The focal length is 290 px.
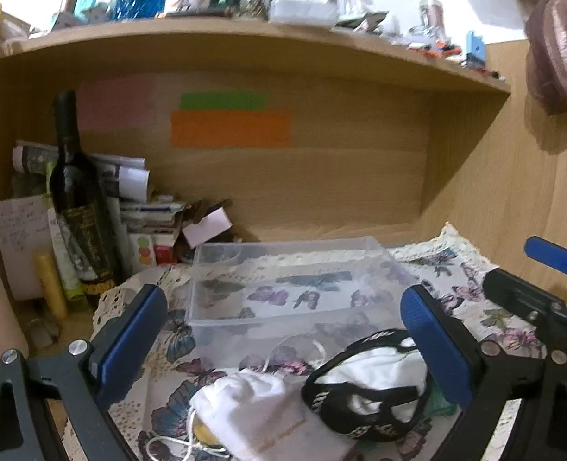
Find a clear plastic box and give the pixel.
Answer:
(284, 278)

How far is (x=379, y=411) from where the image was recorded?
0.165m

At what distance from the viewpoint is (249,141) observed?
1.459 feet

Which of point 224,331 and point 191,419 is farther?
point 224,331

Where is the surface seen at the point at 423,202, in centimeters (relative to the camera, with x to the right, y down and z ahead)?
(30.6, -5.6, 56.6)

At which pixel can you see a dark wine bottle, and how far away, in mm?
(80, 204), 247 mm

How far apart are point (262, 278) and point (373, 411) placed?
0.277m

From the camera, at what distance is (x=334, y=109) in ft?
1.500

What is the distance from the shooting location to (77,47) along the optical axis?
0.588ft

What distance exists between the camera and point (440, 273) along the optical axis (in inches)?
16.26

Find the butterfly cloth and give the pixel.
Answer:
[460, 269]

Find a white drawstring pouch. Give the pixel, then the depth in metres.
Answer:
(265, 422), 0.157 metres

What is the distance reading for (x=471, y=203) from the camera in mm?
433

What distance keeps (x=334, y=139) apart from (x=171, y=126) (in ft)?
0.915

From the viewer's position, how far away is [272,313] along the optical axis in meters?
0.353

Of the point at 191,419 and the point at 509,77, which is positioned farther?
the point at 509,77

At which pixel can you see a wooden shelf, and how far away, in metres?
[237,41], 0.233 metres

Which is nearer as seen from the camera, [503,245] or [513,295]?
[513,295]

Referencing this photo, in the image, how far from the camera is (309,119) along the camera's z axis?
45.4 centimetres

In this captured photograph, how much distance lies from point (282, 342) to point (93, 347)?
8.55 inches

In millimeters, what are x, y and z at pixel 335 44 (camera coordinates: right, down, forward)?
(52, -179, 231)

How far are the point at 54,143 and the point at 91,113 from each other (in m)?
0.089
